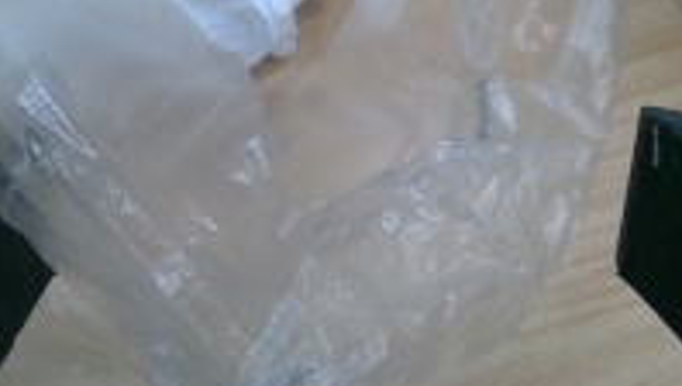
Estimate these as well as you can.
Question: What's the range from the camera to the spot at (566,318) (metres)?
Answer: 0.190 m

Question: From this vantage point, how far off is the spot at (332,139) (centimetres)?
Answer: 19.2 cm

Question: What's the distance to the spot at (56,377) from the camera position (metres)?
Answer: 0.159 m

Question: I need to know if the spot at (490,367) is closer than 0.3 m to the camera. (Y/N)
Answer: Y

